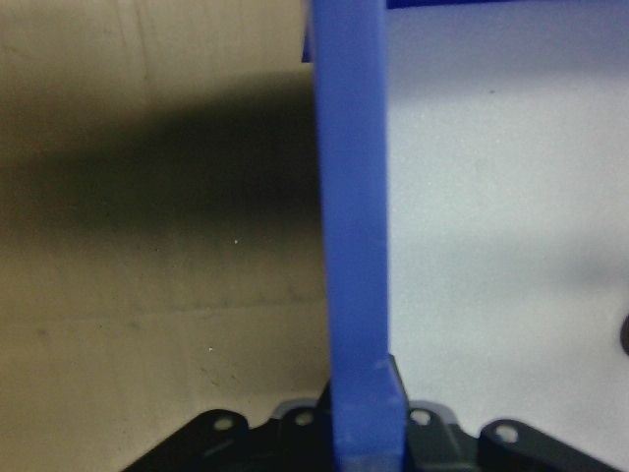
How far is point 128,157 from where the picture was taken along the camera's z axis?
0.24 meters

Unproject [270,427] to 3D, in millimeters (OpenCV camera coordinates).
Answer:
(-12, 46, 109)

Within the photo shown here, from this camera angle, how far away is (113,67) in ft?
0.75

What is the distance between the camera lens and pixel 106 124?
235mm

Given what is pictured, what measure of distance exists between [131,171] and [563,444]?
223 millimetres

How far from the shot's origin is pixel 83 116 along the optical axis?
0.23m

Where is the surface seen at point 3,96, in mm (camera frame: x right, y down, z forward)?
(-160, -71, 230)

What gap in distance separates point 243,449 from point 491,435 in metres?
0.06

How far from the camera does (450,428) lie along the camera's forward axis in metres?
0.11

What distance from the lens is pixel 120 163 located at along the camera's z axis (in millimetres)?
240

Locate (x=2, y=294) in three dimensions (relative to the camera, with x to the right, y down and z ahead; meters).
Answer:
(-0.180, 0.033, 0.258)

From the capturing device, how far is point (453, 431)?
0.362 ft

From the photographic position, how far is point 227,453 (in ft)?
0.33

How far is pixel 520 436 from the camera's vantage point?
10.4 cm
